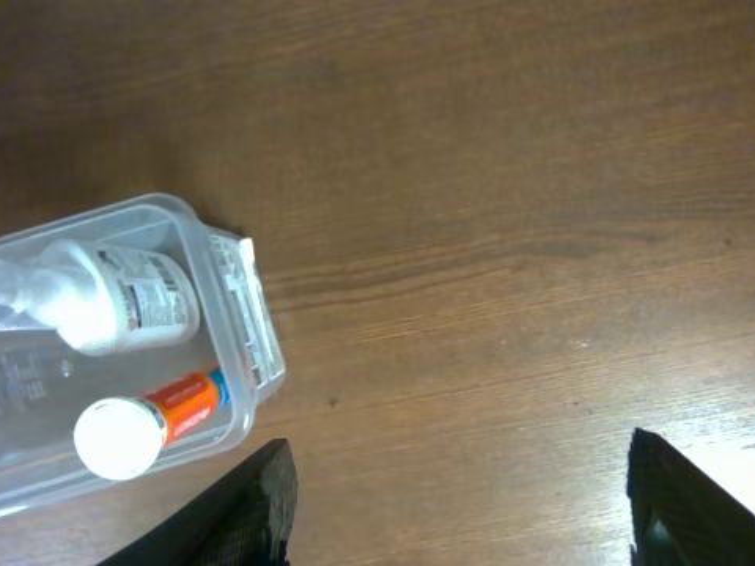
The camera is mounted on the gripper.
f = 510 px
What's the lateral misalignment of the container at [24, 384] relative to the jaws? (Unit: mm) That's 293 mm to the left.
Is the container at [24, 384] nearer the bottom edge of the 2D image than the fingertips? No.
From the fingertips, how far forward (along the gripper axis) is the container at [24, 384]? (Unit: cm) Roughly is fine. About 22 cm.
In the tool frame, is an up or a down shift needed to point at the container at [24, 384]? Move down.
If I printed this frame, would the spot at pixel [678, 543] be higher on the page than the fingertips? No.
